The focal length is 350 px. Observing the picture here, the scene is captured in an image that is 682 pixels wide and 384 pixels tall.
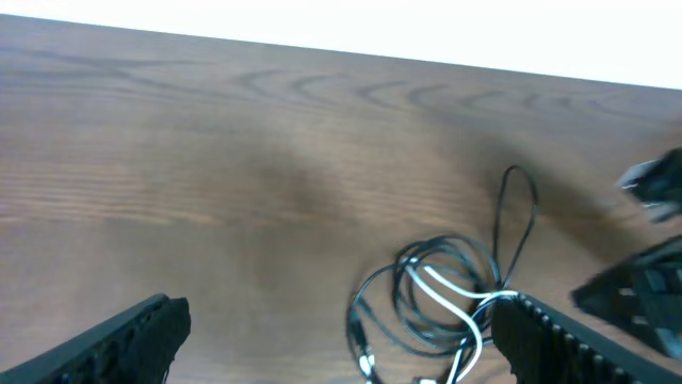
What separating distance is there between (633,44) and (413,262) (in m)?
0.654

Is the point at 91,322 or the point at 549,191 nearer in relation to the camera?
the point at 91,322

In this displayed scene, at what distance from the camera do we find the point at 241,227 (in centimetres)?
44.4

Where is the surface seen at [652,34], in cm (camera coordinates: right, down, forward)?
(59.6, -30.4, 66.2)

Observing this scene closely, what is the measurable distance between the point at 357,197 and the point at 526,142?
0.346 meters

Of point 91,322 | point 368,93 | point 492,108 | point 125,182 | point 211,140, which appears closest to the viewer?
point 91,322

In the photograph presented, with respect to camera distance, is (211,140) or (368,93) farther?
(368,93)

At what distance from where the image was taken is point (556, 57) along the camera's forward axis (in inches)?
27.23

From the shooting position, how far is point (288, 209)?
46.9cm

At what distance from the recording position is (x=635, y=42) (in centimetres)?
67.4

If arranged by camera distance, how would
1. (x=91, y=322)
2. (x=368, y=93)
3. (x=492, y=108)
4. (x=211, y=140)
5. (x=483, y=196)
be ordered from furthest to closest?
(x=492, y=108), (x=368, y=93), (x=483, y=196), (x=211, y=140), (x=91, y=322)

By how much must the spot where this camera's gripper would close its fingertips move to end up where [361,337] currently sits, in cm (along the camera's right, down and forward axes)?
(2.2, 13.5, 30.6)

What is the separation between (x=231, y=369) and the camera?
366 mm

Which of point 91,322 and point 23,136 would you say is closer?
point 91,322

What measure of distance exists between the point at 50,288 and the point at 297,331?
0.272 metres

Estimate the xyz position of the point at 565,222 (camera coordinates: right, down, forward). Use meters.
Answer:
(0.353, 0.048, 0.546)

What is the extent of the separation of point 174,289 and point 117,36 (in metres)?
0.439

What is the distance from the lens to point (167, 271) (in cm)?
40.1

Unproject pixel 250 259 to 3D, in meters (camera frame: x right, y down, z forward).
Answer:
(-0.114, 0.083, 0.427)

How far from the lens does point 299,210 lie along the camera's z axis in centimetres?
47.1

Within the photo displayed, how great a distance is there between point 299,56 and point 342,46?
8.3 cm

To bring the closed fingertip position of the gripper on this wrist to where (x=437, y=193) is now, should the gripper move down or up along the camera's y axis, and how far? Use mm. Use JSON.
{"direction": "up", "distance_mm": 32}

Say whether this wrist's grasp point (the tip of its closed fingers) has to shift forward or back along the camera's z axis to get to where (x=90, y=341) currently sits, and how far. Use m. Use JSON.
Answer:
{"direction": "back", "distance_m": 0.031}

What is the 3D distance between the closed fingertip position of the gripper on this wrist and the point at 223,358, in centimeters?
33.6

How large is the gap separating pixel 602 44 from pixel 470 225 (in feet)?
1.618

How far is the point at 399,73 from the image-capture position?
25.35 inches

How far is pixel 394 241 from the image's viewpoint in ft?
1.559
